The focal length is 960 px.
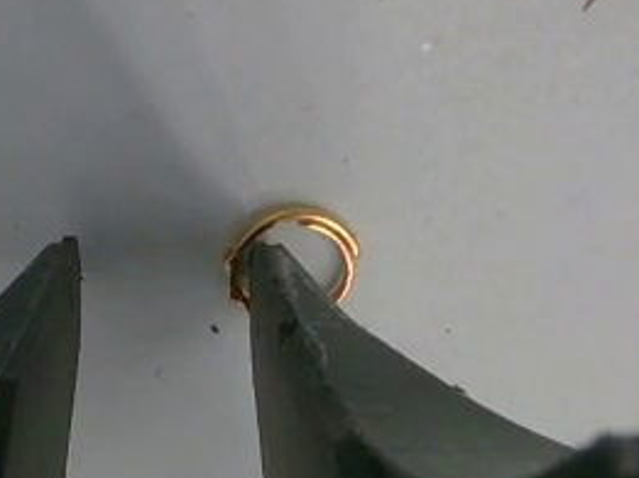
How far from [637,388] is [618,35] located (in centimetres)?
6.4

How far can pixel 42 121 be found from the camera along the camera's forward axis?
13.7 cm

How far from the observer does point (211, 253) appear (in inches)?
5.96

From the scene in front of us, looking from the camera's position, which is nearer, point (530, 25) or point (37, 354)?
point (37, 354)

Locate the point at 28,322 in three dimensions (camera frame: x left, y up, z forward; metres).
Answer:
(0.033, -0.009, 0.105)

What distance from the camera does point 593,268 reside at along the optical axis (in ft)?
0.52

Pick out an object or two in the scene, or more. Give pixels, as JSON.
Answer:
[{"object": "small gold ring", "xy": [299, 214]}]

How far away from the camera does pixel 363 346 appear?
104 mm

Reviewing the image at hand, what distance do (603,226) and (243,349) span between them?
60 millimetres

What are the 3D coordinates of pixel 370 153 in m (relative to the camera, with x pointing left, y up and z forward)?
(-0.007, 0.013, 0.144)

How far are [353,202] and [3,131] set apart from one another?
0.05 meters

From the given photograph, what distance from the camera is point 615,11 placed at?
135mm

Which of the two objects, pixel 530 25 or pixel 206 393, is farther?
pixel 206 393

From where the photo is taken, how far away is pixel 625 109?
14.3cm

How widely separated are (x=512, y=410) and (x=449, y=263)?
33 millimetres

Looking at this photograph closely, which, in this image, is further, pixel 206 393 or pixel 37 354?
pixel 206 393

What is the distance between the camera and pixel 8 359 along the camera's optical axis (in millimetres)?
95

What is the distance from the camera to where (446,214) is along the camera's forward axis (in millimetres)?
151
